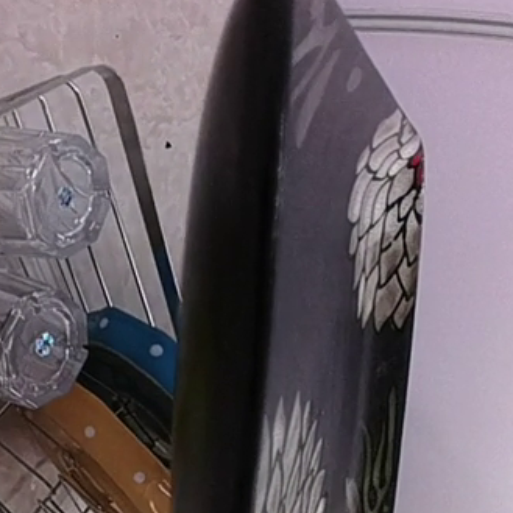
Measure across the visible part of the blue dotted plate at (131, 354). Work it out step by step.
Real size ≈ 2.8 cm
Opposite edges: (127, 359), (150, 324)
Size in the image = √((150 - 127)² + (359 - 324)²) = 42 px
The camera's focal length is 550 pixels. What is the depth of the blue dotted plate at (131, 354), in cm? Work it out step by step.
Distance = focal length × real size / size in the image = 550 × 2.8 / 42 = 36.7 cm
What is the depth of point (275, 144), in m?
0.063
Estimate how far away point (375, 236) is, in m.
0.174
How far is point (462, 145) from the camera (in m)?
0.704
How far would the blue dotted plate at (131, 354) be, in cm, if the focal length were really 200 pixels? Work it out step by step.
Distance = focal length × real size / size in the image = 200 × 2.8 / 42 = 13.3 cm
